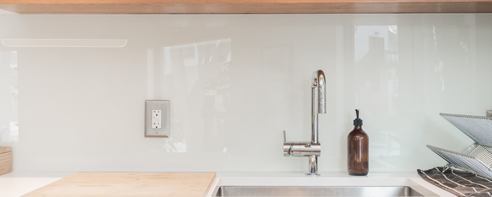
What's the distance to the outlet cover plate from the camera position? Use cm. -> 179
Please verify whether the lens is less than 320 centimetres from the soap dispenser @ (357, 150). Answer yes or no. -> Yes.
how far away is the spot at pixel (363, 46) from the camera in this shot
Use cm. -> 179
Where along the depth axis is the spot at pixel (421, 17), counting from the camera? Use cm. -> 179
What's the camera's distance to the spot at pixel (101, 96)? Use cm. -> 181
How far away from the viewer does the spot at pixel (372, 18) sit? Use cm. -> 179
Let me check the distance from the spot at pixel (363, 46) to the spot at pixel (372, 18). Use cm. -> 9
